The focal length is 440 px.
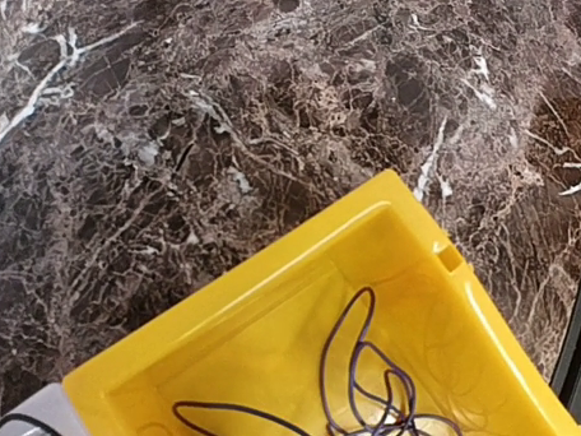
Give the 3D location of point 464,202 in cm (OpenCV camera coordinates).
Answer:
(9.4, -0.9, 22.5)

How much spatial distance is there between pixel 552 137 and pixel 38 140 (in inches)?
12.29

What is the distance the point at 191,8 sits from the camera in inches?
9.91

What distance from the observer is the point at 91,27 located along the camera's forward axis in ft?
0.787

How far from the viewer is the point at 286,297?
192 mm

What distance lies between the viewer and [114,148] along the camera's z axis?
0.213 m

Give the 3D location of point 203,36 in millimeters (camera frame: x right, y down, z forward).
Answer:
(-52, -109, 244)

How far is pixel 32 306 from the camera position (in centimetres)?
18.1

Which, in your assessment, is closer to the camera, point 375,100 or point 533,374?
point 533,374

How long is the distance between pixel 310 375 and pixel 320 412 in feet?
0.056

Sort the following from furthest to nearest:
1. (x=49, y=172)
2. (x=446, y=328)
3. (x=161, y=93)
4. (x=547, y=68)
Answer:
(x=547, y=68) → (x=161, y=93) → (x=49, y=172) → (x=446, y=328)

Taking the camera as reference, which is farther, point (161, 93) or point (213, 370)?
point (161, 93)

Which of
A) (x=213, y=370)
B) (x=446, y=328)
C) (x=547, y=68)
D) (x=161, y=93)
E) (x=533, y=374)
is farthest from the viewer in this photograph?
(x=547, y=68)

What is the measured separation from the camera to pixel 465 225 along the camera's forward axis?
0.220 m

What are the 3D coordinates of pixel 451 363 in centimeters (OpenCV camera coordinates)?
(6.0, 5.4, 14.9)

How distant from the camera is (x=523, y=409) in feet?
0.394

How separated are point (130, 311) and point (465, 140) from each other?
202mm

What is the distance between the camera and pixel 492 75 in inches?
10.28

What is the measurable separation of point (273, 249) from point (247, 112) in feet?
0.408

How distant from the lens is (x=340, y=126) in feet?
0.760

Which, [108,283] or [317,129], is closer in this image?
[108,283]

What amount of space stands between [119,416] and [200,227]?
11.2 centimetres

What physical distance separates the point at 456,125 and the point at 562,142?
84 mm
